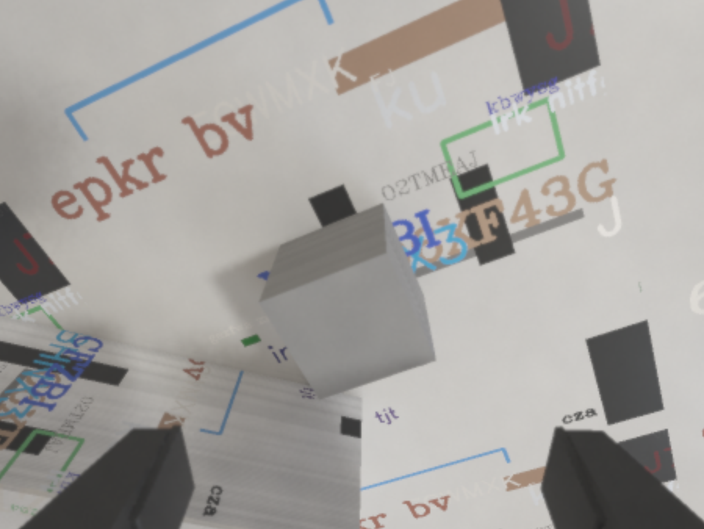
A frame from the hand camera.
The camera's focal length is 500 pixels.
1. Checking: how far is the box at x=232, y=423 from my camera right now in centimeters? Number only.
14
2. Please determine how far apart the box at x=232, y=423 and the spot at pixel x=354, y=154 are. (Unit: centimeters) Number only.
8
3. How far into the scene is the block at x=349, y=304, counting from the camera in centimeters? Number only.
11
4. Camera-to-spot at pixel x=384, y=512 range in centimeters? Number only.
19
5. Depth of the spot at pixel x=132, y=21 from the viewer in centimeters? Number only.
11
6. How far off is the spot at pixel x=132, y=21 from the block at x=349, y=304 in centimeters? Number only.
8
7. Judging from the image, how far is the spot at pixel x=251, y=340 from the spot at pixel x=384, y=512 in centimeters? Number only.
9
